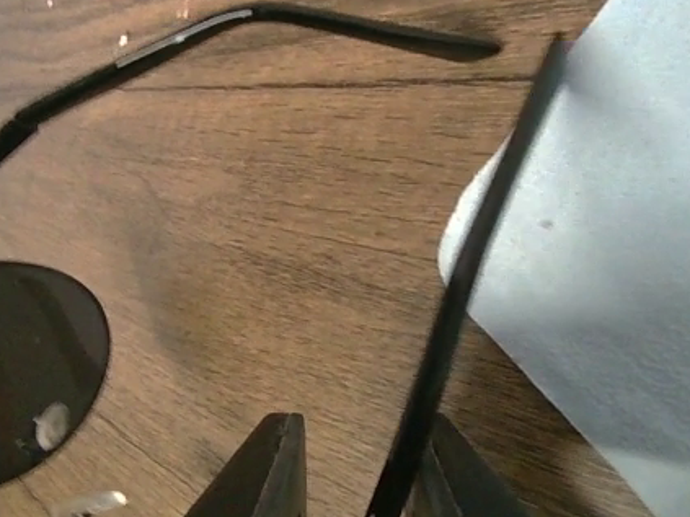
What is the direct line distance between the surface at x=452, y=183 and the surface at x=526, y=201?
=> 14 mm
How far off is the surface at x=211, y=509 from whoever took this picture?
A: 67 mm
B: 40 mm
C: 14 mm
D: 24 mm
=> A
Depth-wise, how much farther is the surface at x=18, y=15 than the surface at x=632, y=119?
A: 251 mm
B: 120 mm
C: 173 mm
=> C
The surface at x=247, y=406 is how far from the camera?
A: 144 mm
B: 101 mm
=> A
